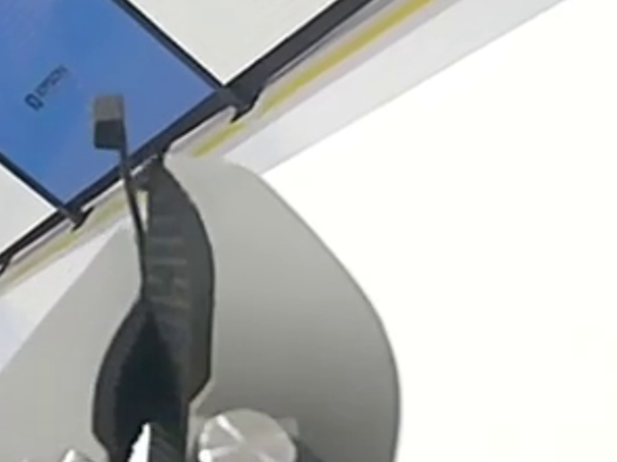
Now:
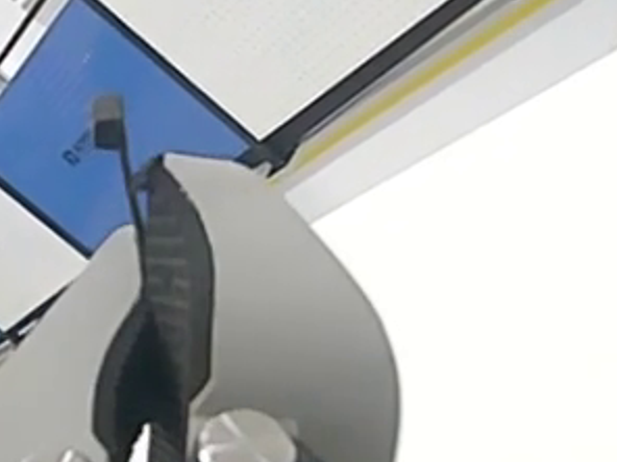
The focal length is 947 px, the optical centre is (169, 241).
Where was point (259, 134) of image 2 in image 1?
[224, 78]
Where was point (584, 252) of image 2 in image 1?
[543, 198]
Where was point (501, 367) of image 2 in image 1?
[458, 313]
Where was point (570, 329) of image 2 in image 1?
[527, 275]
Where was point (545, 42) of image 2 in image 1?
out of view
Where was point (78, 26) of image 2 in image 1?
out of view
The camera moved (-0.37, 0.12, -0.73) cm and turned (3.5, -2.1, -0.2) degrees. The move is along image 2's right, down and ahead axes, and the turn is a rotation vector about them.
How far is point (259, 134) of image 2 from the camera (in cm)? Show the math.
Same point in image 1: (224, 78)
Lens distortion: small
Without the rotation = (224, 78) rotated by (-3.5, 2.1, 0.2) degrees = (259, 137)
Shift in y = 137 - 134 = 3 px, too small to triangulate
Estimated depth: about 340.8 cm
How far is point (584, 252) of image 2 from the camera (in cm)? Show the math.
Same point in image 1: (543, 198)
Lens distortion: small
Without the rotation = (543, 198) rotated by (-3.5, 2.1, 0.2) degrees = (583, 257)
Shift in y = 257 - 252 = 5 px, too small to triangulate
Estimated depth: about 40.7 cm
